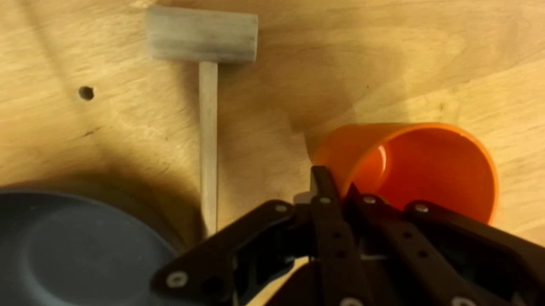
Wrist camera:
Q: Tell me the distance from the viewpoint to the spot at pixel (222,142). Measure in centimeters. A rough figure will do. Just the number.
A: 22
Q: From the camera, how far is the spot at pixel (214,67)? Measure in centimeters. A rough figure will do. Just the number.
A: 19
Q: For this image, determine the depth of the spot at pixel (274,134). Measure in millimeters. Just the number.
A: 226
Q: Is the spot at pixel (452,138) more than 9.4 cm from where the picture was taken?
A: Yes
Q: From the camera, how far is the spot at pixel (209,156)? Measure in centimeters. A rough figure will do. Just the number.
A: 21
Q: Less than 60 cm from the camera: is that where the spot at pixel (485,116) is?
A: Yes
